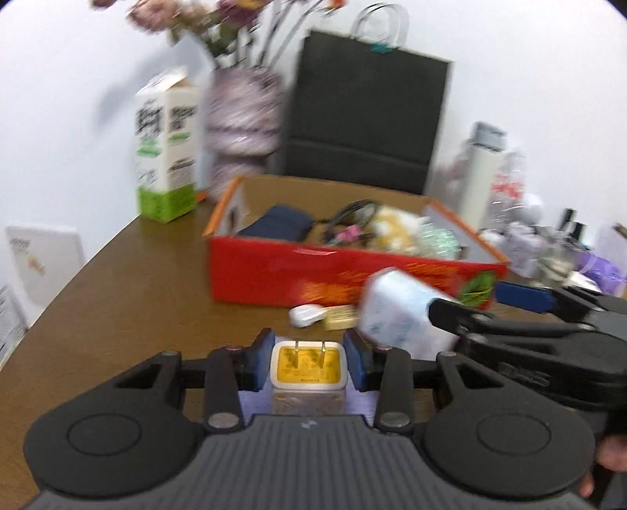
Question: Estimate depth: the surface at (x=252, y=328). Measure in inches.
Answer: Roughly 9.8 in.

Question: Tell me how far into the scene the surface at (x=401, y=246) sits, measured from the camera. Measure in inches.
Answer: Roughly 14.3 in.

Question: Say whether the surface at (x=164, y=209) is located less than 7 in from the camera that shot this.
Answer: No.

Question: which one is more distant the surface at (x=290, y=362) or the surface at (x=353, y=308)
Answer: The surface at (x=353, y=308).

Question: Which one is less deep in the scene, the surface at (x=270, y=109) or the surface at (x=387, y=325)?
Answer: The surface at (x=387, y=325).

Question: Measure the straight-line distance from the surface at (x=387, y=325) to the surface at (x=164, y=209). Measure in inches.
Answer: Roughly 13.7 in.

